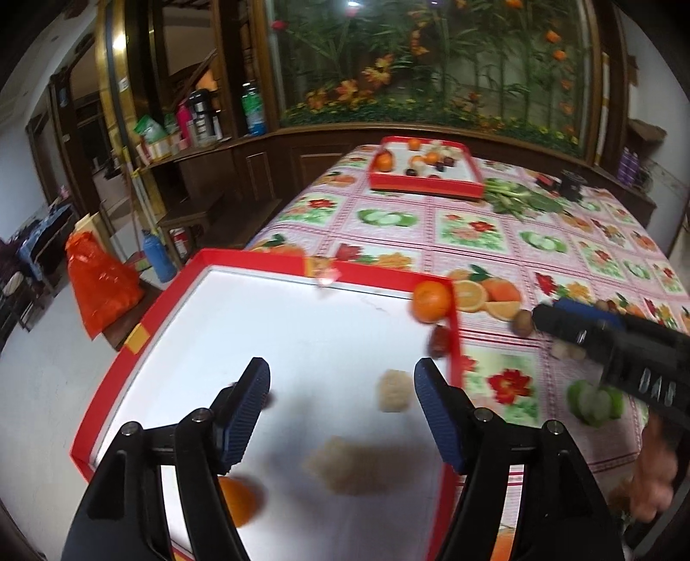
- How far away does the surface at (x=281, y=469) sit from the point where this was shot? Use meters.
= 0.133
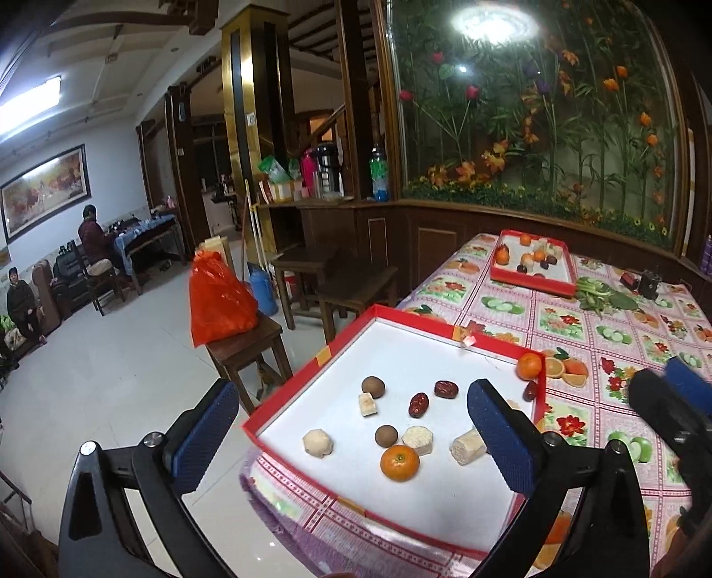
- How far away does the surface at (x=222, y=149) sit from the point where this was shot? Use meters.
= 4.554
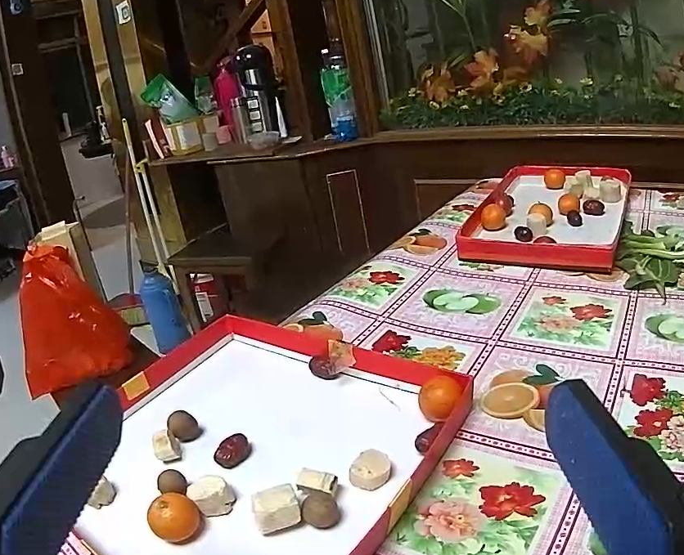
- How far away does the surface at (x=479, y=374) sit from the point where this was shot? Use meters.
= 0.415
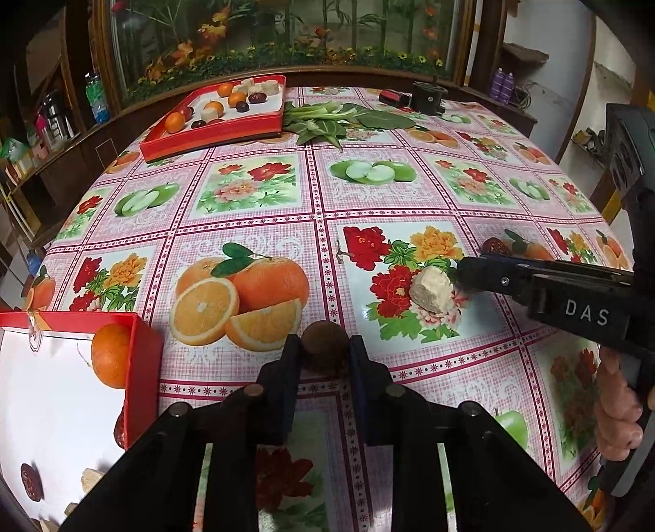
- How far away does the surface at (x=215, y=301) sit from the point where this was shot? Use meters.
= 0.144
